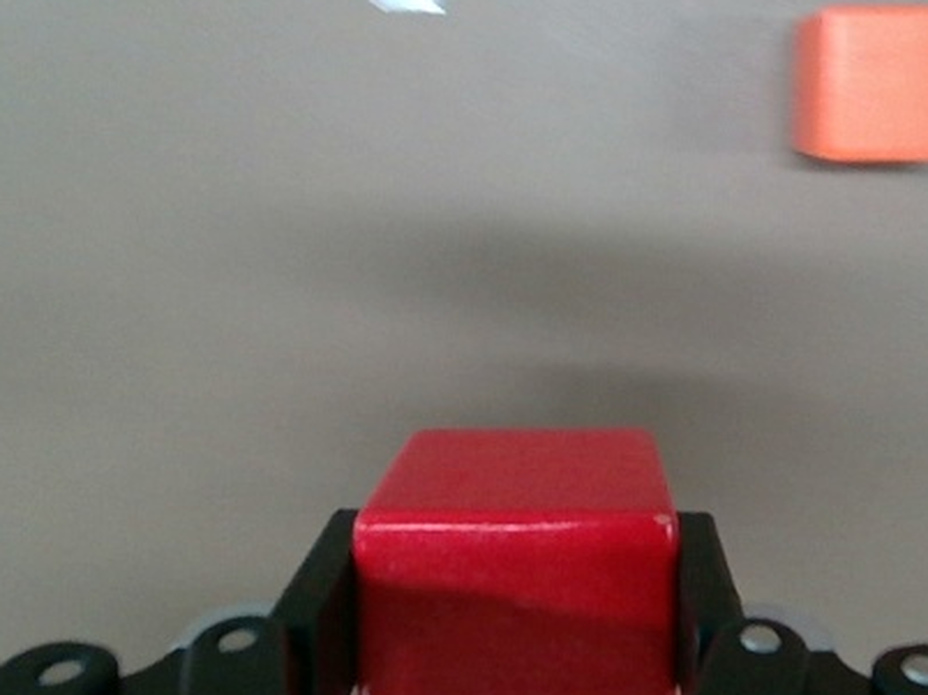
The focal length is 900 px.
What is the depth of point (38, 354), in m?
0.361
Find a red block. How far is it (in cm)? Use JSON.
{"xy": [515, 550], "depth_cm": 13.6}
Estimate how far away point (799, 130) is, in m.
0.328
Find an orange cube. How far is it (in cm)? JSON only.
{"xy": [885, 72], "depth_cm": 28.7}
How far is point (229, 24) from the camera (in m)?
0.342
